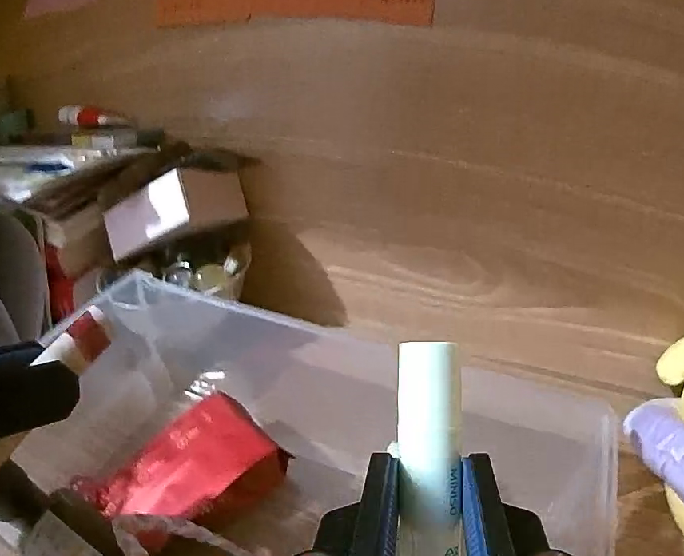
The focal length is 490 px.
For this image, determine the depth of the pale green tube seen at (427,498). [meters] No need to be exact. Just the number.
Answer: 0.11
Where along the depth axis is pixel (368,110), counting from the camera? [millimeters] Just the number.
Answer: 292
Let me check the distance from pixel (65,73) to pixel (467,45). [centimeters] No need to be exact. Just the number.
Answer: 34
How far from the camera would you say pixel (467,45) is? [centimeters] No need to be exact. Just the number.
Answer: 25
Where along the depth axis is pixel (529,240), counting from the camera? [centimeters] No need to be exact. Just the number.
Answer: 28
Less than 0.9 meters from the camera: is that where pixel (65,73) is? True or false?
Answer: True.
